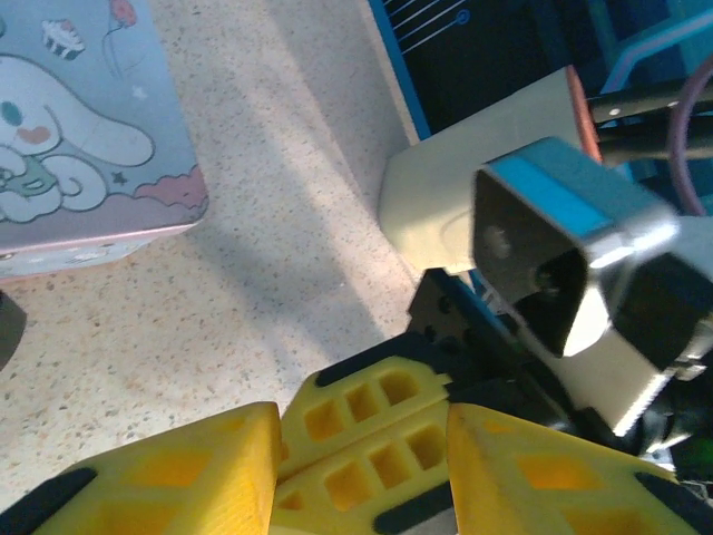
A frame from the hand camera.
Q1. Could you tell me how far apart point [163, 405] and point [342, 191] really are?
[A] 25.2 cm [B] 12.0 cm [C] 5.7 cm [D] 52.7 cm
A1. [A]

Q2. What depth does the camera see point [573, 36] at?
[A] 52.6 cm [B] 28.0 cm [C] 98.9 cm
A2. [A]

Q3. Which is further into the scene, point [342, 191] or point [58, 261]?
[A] point [342, 191] [B] point [58, 261]
A3. [A]

Q4. how far behind point [520, 208], depth-wise, is point [607, 124]?
[A] 30.7 cm [B] 65.0 cm [C] 14.5 cm [D] 137.8 cm
A4. [A]

Q5. Guess how far point [163, 405] is from the lens.
[A] 23.1 cm [B] 14.3 cm
A5. [A]

Q6. How far does point [694, 61] sit from point [58, 261]?
[A] 37.7 cm [B] 103.6 cm [C] 171.9 cm [D] 62.5 cm
A6. [D]

Q7. distance camera point [694, 61]
[A] 25.9 cm [B] 47.8 cm [C] 87.9 cm [D] 14.1 cm
A7. [B]

Q8. Please compute the straight-line distance between point [607, 124] and point [520, 208].
[A] 38.6 cm [B] 25.1 cm
A8. [A]

